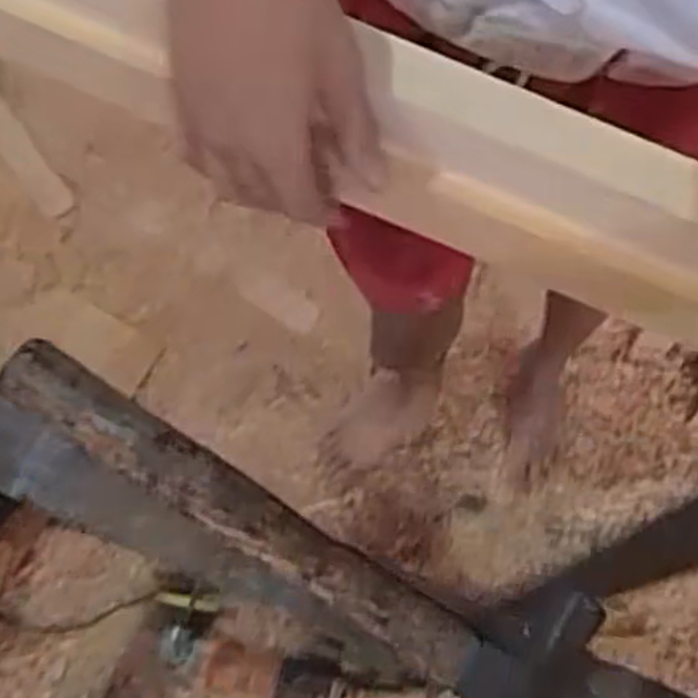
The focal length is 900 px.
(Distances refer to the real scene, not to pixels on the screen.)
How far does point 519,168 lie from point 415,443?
2.979 ft

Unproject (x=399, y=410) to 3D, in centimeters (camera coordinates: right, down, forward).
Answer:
(7.8, 9.4, 134.6)

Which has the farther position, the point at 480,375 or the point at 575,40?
the point at 480,375

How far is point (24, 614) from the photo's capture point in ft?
4.220

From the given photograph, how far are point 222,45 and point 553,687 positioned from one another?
1.130 feet

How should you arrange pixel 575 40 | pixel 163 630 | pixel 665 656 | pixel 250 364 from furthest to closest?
pixel 250 364 → pixel 163 630 → pixel 575 40 → pixel 665 656

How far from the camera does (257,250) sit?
140.9cm

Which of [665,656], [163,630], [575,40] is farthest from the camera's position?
[163,630]

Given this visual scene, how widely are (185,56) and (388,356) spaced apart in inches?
18.23

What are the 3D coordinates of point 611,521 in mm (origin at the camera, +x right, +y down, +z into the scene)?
(387, 254, 1281)

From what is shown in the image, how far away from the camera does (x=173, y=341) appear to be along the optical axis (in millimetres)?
1399

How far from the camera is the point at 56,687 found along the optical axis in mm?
1258

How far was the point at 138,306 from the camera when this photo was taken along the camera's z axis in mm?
1413

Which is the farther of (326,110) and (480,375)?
(480,375)

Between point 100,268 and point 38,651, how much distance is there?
57.0cm

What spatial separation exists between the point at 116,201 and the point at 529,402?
0.715 meters

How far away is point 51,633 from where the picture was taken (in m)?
1.281

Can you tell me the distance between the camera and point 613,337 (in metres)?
1.380

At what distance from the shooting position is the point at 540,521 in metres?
1.294

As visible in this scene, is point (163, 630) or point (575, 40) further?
point (163, 630)

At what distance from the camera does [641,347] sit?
1.361 metres

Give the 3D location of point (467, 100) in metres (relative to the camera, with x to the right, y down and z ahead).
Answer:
(0.059, -0.119, 0.446)

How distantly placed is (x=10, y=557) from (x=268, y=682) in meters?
0.411
